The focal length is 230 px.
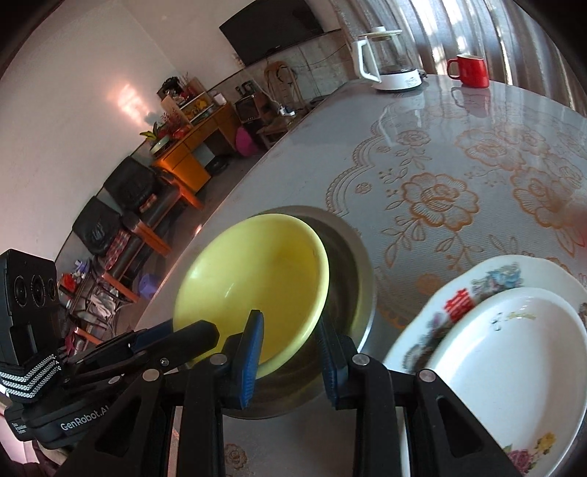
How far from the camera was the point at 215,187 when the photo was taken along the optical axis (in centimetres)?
251.1

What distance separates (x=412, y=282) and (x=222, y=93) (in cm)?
307.4

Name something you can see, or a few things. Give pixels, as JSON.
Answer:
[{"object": "flowered plate", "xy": [488, 279]}, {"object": "white bowl", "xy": [514, 352]}]

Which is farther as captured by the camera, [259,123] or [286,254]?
[259,123]

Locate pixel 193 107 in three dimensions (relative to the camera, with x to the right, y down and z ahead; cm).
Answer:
(-126.7, -199.7, 235.2)

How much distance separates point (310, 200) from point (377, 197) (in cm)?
8.7

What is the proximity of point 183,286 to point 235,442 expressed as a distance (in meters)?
0.146

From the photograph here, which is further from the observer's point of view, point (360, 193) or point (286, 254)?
point (360, 193)

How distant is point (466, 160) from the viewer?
0.202 meters

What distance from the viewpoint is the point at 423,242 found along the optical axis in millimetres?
179

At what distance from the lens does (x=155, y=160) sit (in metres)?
2.155

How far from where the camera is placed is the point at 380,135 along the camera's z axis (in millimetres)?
306

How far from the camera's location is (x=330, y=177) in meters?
0.296

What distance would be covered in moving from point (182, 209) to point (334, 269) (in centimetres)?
282.2

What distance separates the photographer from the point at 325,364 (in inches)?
3.21

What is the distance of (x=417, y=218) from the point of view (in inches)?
7.70

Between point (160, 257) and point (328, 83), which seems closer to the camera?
point (328, 83)

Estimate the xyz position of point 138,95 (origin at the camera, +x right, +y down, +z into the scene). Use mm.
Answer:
(-1953, -2099, 1876)
